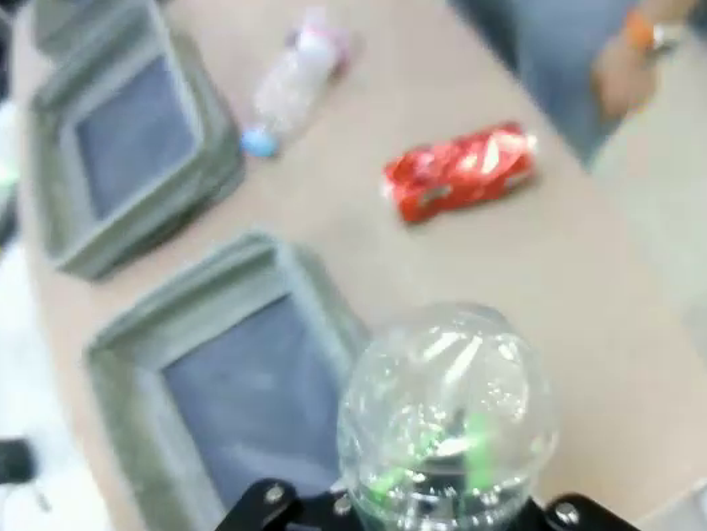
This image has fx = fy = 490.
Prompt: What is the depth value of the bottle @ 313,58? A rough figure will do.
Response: 42cm.

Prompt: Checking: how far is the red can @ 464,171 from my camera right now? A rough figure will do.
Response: 38cm.

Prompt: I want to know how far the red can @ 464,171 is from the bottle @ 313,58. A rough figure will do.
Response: 19cm.

